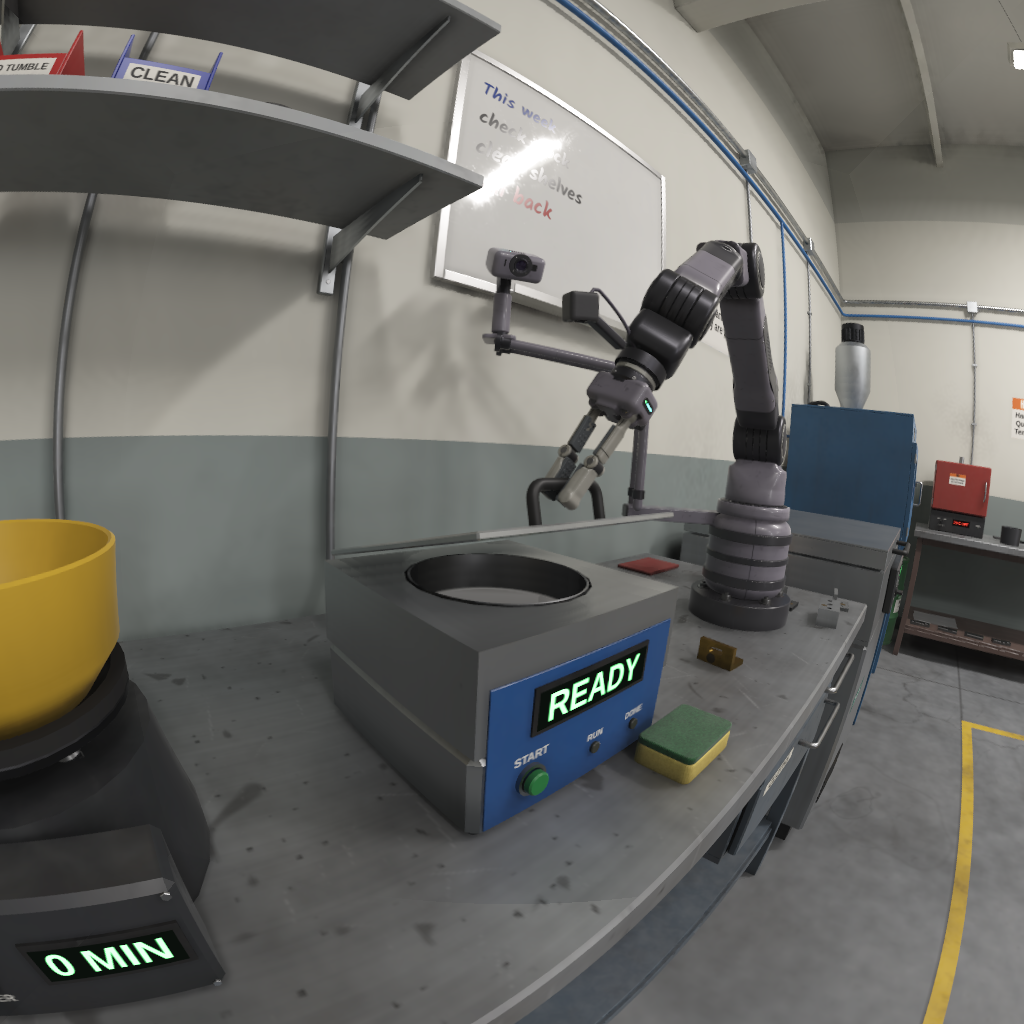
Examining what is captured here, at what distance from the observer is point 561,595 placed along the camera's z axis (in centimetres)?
52.5

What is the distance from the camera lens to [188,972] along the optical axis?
0.141 m

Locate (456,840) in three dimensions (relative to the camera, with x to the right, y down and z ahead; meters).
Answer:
(-0.043, 0.253, 0.325)

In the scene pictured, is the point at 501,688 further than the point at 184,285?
No

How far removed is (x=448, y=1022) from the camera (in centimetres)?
16.7

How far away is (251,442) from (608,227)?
3.316ft

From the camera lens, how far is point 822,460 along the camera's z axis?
1.962 metres

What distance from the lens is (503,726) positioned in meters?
0.321

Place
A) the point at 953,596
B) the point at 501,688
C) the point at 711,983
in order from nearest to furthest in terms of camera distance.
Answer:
the point at 501,688
the point at 711,983
the point at 953,596

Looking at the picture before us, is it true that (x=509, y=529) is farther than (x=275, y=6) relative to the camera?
No

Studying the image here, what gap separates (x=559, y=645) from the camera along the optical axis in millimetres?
351

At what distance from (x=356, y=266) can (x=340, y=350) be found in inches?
6.15

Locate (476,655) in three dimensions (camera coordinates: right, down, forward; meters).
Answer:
(-0.022, 0.089, 0.299)

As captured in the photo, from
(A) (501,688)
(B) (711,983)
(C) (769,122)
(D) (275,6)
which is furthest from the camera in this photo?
(C) (769,122)

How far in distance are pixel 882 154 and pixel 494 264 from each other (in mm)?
4566

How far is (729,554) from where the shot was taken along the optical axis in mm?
835

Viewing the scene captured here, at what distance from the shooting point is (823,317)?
2.813 m

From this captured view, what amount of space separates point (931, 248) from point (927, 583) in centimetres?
265.9

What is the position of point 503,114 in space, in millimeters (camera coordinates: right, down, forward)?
(-19, -873, 854)

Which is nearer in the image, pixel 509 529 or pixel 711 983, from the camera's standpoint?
pixel 509 529

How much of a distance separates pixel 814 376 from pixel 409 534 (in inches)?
114.57

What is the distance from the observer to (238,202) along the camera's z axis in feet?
1.716

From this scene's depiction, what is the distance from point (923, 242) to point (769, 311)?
8.071 ft
